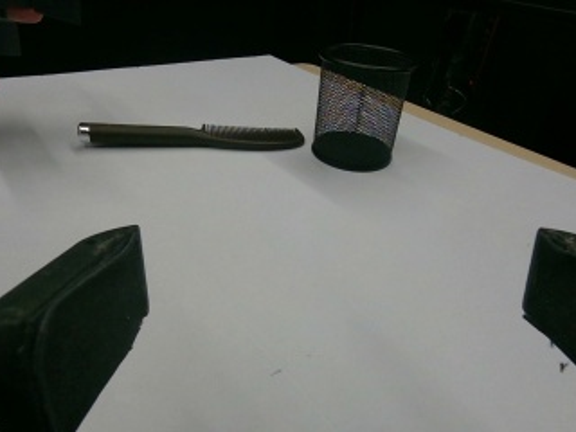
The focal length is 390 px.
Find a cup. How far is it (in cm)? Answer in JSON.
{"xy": [368, 71], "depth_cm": 32.3}
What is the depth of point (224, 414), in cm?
17.4
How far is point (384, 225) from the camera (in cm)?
30.5
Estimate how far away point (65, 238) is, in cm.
26.1
